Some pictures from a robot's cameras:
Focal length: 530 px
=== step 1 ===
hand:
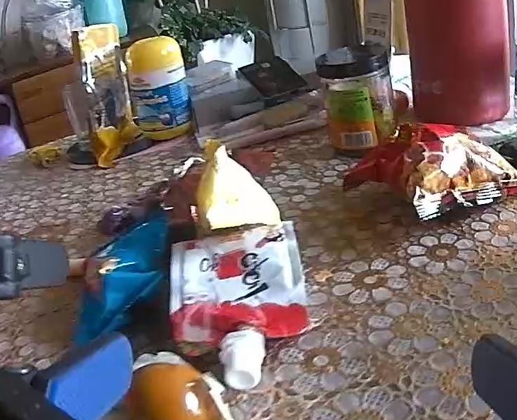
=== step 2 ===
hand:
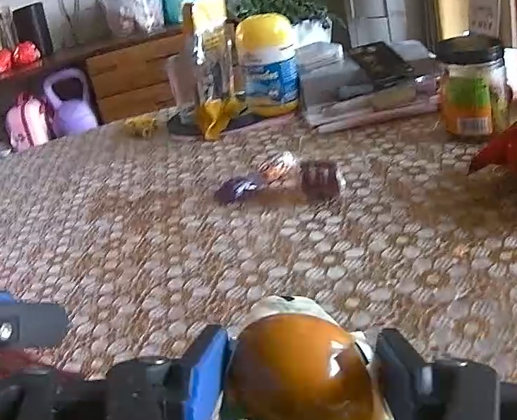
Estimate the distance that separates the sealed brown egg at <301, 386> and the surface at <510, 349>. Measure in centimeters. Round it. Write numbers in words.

Fifteen centimetres

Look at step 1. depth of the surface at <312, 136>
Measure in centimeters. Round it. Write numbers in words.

Fifty-one centimetres

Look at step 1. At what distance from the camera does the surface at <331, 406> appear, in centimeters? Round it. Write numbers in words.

Twenty-two centimetres

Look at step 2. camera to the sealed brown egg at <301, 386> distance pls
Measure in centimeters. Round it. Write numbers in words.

Twelve centimetres

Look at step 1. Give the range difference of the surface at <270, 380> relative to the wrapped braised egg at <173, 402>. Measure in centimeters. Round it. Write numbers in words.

Four centimetres

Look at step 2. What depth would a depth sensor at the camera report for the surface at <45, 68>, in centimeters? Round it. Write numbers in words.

One hundred sixty-two centimetres

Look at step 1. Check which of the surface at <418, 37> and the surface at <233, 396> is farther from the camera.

The surface at <418, 37>

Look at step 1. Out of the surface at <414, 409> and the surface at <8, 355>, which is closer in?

The surface at <414, 409>

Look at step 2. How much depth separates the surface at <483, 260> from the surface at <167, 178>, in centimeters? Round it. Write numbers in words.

Twenty centimetres

